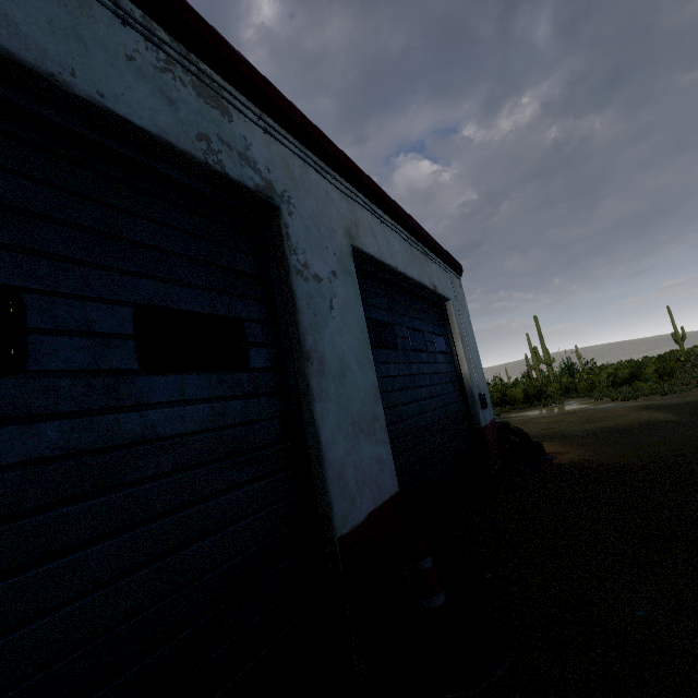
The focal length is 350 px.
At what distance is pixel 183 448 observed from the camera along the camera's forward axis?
173 centimetres

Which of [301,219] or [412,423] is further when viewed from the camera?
[412,423]

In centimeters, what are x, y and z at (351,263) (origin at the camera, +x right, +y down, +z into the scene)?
(3, -84, 340)

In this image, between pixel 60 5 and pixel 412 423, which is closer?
pixel 60 5

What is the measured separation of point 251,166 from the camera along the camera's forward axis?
8.02ft

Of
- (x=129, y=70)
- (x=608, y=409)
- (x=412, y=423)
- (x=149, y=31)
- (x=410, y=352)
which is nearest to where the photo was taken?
(x=129, y=70)

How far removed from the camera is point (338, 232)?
3326 mm

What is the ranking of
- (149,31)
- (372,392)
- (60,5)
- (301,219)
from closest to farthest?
(60,5) → (149,31) → (301,219) → (372,392)

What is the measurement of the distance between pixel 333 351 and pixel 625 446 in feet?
24.0

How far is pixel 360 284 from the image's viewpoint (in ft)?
12.6

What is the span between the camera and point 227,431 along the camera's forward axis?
6.43 feet

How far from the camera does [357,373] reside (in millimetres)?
2984

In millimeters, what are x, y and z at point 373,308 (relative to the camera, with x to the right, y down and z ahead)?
(280, -467, 3984)

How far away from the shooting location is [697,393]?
14375mm

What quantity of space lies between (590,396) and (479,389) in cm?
2074

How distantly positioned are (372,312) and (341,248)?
0.89 metres

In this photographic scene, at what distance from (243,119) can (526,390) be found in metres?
25.4

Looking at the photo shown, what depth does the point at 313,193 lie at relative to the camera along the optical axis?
310 centimetres

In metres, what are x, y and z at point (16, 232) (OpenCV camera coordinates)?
(-1.30, -0.46, 1.37)

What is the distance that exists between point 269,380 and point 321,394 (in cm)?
38

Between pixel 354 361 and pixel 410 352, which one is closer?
pixel 354 361

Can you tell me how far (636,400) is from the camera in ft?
51.3

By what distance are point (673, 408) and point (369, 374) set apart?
42.8ft
